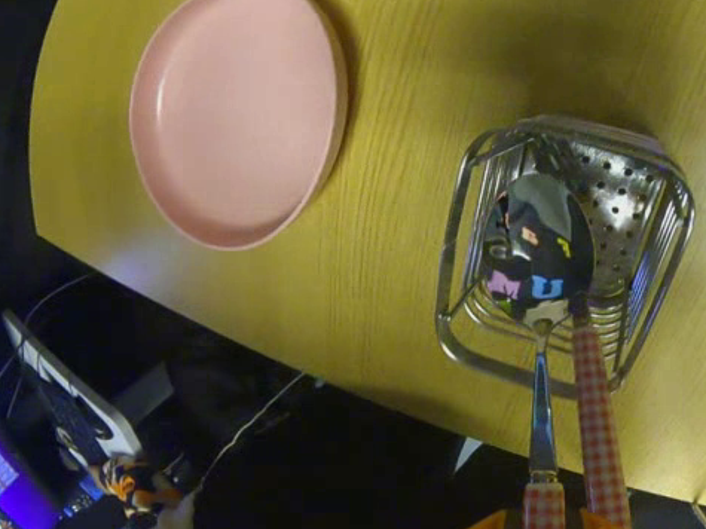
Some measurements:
Q: how far is the spot at pixel (x=245, y=140) from the spot at pixel (x=443, y=39) in real life
A: ~15.4 cm
Q: Give the depth of the pink plate at (x=238, y=110) relative to the camera.
A: ~32.2 cm
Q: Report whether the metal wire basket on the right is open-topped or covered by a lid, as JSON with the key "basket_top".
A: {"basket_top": "open"}
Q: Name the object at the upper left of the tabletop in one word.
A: Plate
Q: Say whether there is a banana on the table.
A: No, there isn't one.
